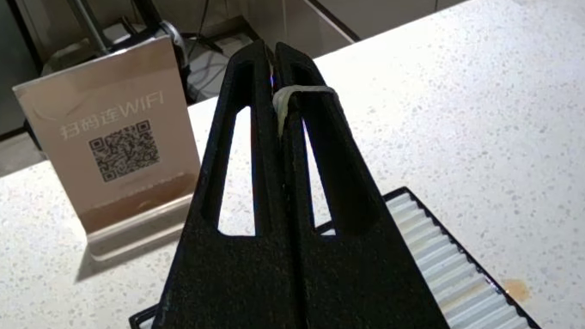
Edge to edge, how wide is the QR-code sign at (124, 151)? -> ~1.7 inches
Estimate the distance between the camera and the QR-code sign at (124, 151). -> ~15.9 inches
